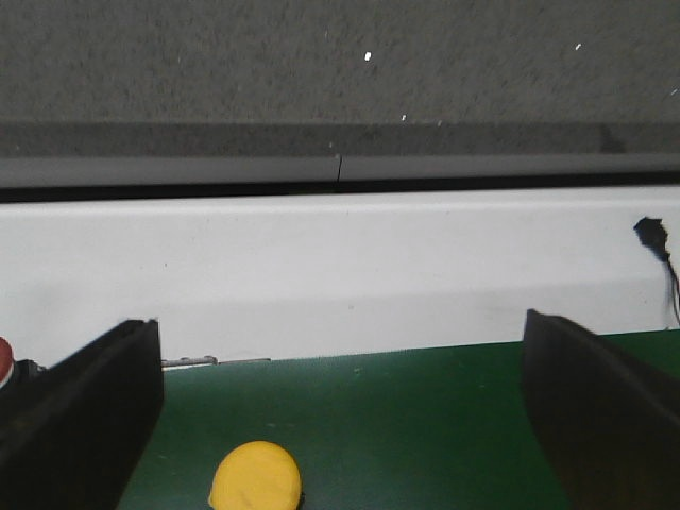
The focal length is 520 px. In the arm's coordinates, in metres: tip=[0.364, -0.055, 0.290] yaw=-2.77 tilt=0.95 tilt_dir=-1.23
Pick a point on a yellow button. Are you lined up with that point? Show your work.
Yellow button: at (258, 475)
Spot straight below the gripper: (304, 507)
Gap right in the picture ≈ -0.025 m
Gap up in the picture ≈ 0.010 m
Picture right, in the arm's axes = (cos(yaw), sin(yaw)) = (cos(-2.77), sin(-2.77)) = (-0.932, -0.363)
Picture up, in the arm's axes = (-sin(yaw), cos(yaw)) = (0.363, -0.932)
Move = gap right * picture right + gap up * picture up = -0.025 * (-0.932, -0.363) + 0.010 * (0.363, -0.932) = (0.027, 0.000) m
Goal = tip + move = (0.364, -0.055) + (0.027, 0.000) = (0.391, -0.055) m
Distance to move = sqrt(0.027^2 + 0.000^2) = 0.027 m
Lined up (within 0.02 m)? 0.027 >= 0.02, so no
